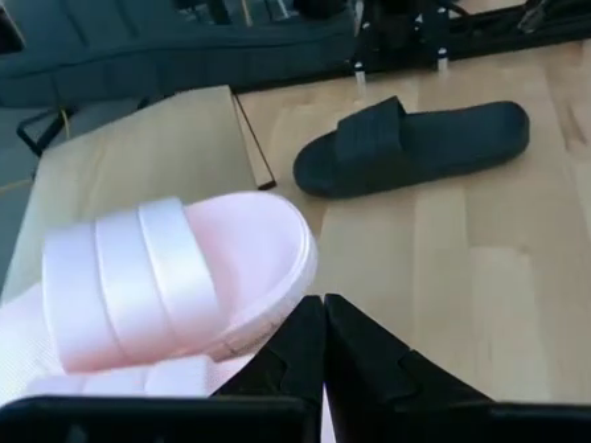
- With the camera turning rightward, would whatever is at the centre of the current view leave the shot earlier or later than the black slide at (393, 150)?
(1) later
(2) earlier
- 2
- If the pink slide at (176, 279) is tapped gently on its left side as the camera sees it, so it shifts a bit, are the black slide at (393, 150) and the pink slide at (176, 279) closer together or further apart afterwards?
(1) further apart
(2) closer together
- 2
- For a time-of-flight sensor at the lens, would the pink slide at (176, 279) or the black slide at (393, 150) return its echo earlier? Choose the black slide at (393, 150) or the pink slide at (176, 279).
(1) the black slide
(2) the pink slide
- 2
